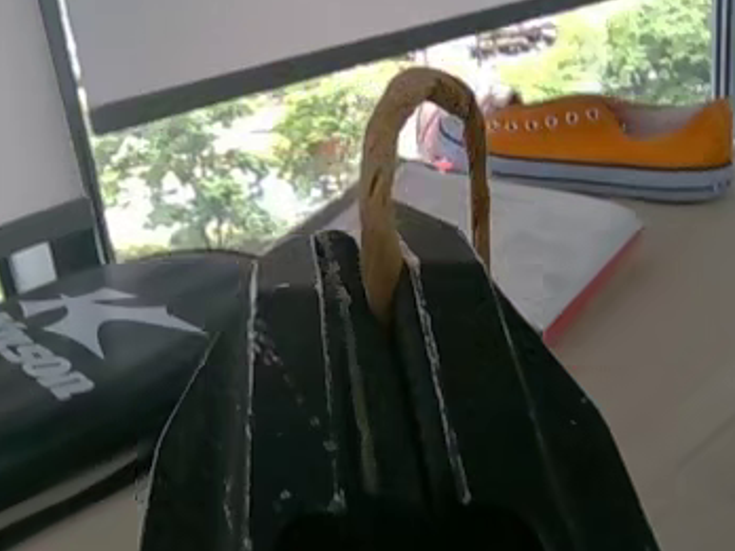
Which is the more faraway one, point [142, 340] or point [49, 123]?
point [49, 123]
From this vantage point, how far off is point [717, 153]? In centimeters, please.
70
I want to know how far point [277, 260] is from the camera. In centimeters, please.
8
